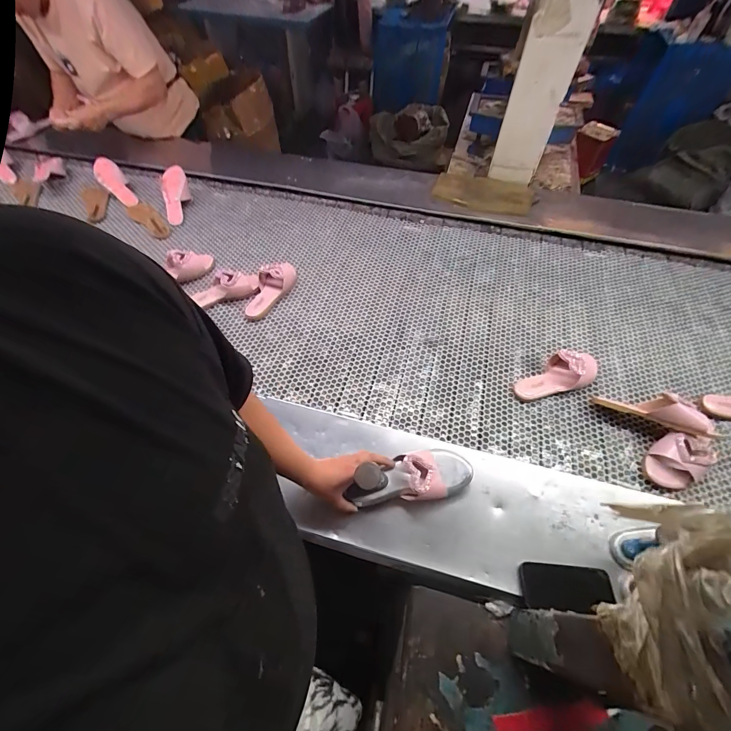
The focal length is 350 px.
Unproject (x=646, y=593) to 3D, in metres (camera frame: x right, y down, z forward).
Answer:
(0.250, 0.203, 0.310)

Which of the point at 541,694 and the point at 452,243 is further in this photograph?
the point at 452,243

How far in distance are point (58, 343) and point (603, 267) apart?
4.324ft

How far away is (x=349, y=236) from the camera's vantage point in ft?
4.14

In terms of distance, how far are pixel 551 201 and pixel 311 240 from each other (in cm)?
86.8

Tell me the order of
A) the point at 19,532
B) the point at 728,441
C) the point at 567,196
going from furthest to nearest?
the point at 567,196
the point at 728,441
the point at 19,532

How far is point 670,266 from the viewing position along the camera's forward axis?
108.0 cm

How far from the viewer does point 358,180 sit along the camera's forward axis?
1357 mm

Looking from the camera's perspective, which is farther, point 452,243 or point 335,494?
point 452,243

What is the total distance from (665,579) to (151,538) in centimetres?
39.4

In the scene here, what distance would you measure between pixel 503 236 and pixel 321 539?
1.09m

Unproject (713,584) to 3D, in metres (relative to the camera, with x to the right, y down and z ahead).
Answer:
(0.272, 0.171, 0.272)

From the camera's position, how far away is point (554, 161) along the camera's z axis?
1.45 meters

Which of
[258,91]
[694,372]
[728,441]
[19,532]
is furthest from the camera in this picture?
[258,91]

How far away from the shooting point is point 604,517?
26.21 inches

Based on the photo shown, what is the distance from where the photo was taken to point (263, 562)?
28.5 centimetres

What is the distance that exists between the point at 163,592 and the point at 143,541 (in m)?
0.03

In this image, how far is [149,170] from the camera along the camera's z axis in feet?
4.67

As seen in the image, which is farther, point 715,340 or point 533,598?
point 715,340

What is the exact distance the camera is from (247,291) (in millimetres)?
1021

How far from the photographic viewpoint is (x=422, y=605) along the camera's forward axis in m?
0.62

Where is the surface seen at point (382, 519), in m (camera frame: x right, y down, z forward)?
(0.033, 0.296, 0.667)

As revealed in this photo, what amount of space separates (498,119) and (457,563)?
1.50 m
